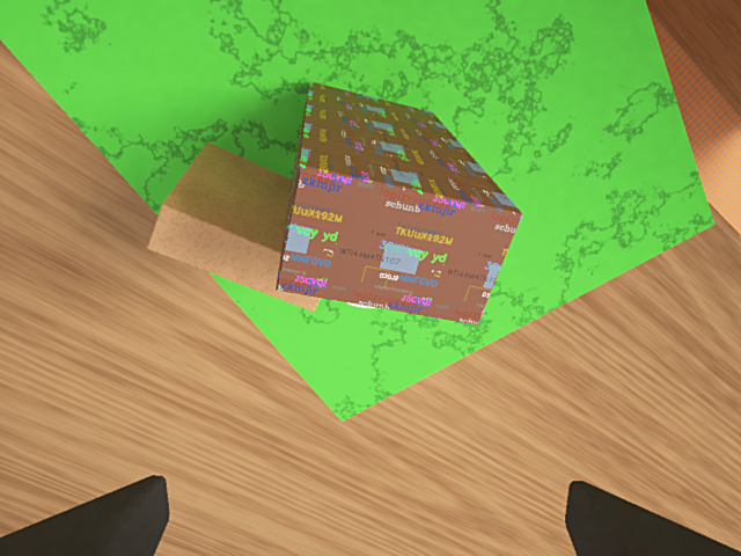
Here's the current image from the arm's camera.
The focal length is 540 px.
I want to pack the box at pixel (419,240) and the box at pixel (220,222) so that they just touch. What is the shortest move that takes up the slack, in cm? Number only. 2
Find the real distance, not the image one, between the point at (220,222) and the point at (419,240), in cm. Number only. 14
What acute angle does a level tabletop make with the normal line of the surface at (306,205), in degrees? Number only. 90
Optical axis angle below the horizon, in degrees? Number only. 61
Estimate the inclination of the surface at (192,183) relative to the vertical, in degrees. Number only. 0
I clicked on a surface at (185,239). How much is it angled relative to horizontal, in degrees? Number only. 0
